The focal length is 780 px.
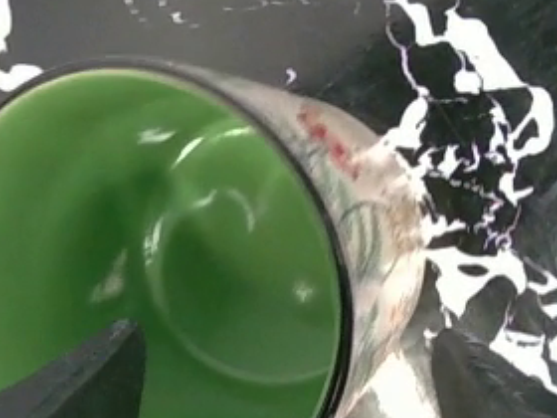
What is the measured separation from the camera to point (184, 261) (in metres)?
0.229

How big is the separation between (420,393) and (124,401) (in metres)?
0.148

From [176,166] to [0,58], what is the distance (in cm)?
10.9

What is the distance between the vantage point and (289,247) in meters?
0.231

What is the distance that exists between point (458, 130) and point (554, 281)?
56 mm

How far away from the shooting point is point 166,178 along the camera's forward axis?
0.229 meters

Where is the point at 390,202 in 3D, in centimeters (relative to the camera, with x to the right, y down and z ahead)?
(2.9, -0.2, 19.7)

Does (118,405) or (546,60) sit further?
(546,60)

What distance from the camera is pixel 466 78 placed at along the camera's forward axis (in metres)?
0.243

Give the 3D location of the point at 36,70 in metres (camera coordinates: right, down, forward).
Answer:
(-0.090, -0.051, 0.292)

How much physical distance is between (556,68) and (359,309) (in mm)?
130

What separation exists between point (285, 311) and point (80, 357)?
0.373 feet

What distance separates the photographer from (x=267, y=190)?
233 mm

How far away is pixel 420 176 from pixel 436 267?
3.0 cm

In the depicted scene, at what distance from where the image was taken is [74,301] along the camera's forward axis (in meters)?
0.195

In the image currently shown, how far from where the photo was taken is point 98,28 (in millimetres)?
282

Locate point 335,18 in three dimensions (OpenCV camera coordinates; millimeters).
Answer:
(19, -62, 255)

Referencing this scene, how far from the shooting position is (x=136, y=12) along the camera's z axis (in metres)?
0.277

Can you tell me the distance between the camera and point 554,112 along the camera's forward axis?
0.236 meters
